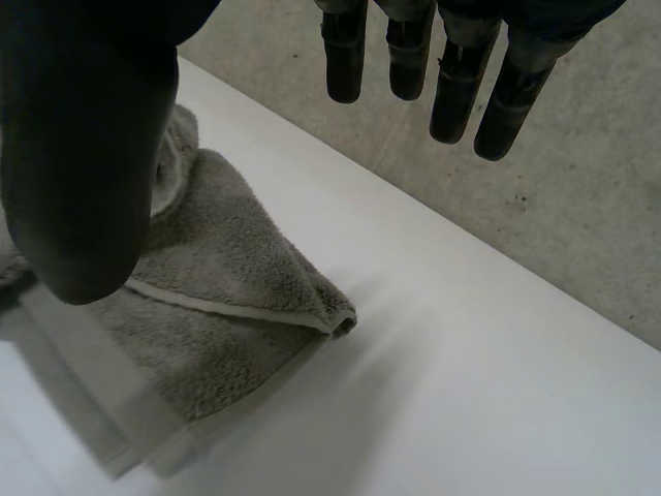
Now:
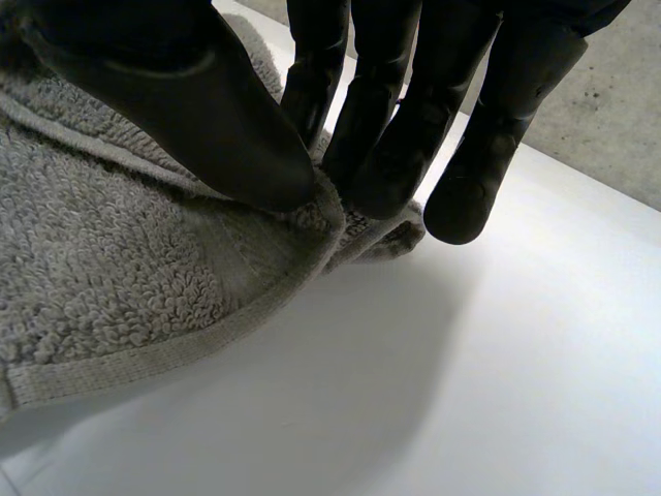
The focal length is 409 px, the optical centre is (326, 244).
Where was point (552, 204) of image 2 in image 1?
[483, 291]
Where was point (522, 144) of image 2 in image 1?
[465, 232]
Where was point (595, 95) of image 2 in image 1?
[523, 199]
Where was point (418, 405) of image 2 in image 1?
[354, 474]
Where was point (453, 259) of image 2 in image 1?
[394, 344]
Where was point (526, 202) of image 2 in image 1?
[461, 290]
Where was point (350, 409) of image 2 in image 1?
[299, 477]
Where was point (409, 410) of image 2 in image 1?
[346, 479]
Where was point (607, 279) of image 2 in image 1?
[522, 362]
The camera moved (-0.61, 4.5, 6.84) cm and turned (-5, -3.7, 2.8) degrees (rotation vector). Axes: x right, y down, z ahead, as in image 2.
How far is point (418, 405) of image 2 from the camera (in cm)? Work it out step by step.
Match in image 1: (354, 474)
Lens distortion: small
Without the rotation = (354, 474) rotated by (5, 3.7, -2.8) degrees = (389, 428)
Shift in x = 389 - 418 = -29 px
Pixels from centre = 389 - 326 = 63 px
Depth = (focal length * move right - pixels from centre * move ahead) / shift = (409 * (-0.61) - 63 * 6.84) / (-29) = (-249.49 - 430.92) / (-29) = -680.41 / (-29) = 23.5 cm
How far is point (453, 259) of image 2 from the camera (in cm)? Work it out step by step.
Match in image 1: (394, 344)
Lens distortion: small
Without the rotation = (394, 344) rotated by (5, 3.7, -2.8) degrees = (424, 304)
Shift in y = 304 - 259 = 45 px
Pixels from centre = 304 - 244 = 60 px
Depth = (focal length * move down - pixels from centre * move ahead) / shift = (409 * 4.5 - 60 * 6.84) / 45 = (1840.5 - 410.4) / 45 = 1430.1 / 45 = 31.8 cm
